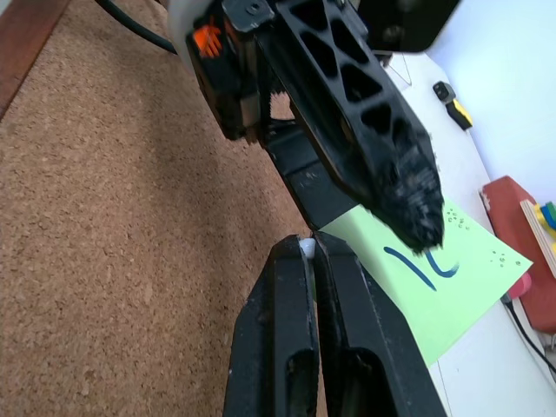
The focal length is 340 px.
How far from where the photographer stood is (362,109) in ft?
0.28

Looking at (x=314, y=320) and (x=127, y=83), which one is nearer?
(x=314, y=320)

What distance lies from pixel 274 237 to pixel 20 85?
0.14 m

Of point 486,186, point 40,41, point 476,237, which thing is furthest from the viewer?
point 486,186

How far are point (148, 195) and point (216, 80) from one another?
7.1 cm

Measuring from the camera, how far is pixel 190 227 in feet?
0.55

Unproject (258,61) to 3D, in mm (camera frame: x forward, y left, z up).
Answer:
(102, 4, 45)

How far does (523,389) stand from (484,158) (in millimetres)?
474

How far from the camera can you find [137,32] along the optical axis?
0.20m

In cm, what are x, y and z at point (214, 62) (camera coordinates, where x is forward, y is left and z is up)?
(11.2, 1.9, 4.9)

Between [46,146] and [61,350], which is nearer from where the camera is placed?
[61,350]

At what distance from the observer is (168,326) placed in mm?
138

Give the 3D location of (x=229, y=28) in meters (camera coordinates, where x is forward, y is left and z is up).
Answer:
(0.098, 0.012, 0.053)

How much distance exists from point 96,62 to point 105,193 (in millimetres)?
76

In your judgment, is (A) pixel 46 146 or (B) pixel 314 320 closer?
(B) pixel 314 320

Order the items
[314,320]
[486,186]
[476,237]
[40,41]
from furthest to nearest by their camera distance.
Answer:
[486,186] > [40,41] > [476,237] > [314,320]

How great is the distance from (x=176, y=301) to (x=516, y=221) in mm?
542

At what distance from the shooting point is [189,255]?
0.16 m

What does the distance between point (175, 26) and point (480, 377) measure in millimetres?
360

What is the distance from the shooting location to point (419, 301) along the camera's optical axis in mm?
104

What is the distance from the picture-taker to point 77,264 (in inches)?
4.97

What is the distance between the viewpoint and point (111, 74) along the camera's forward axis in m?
0.17

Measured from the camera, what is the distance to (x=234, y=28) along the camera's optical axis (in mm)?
92
